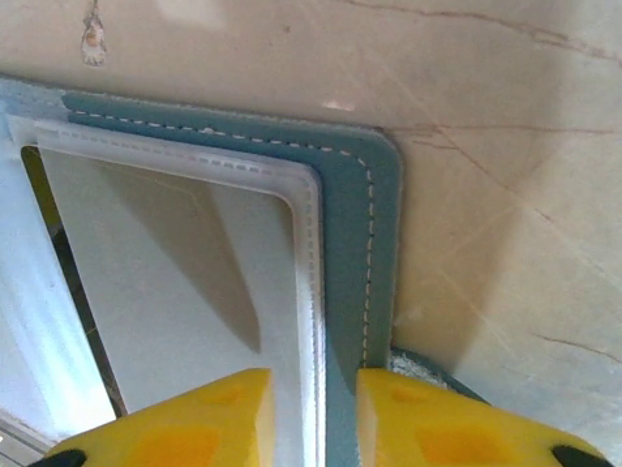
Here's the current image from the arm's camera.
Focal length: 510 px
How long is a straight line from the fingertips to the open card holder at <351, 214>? The gap is 0.038 metres.
